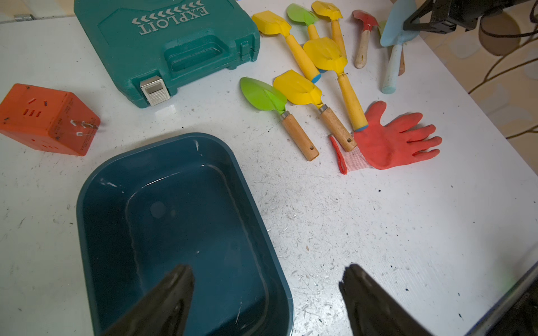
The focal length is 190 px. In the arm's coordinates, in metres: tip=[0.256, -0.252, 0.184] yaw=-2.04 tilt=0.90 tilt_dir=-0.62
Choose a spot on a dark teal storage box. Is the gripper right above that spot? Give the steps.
Dark teal storage box: at (172, 40)
Where the gripper would land: (244, 262)
Gap right in the image: about -0.130 m
Gap up in the image: about 0.297 m
Image right, in the arm's axes = (cos(yaw), sin(yaw)) = (cos(-2.04), sin(-2.04)) = (-0.452, -0.892)
Image up, in the arm's axes = (-sin(yaw), cos(yaw)) = (0.892, -0.452)
Move = gap right * image right + gap up * image up = -0.130 * (-0.452, -0.892) + 0.297 * (0.892, -0.452) = (0.324, -0.018) m
Target = tip + move = (0.256, -0.252) + (0.324, -0.018) = (0.580, -0.270) m
Distance to move = sqrt(0.324^2 + (-0.018)^2) = 0.324 m
Lined up (within 0.02 m)? 0.324 >= 0.02, so no
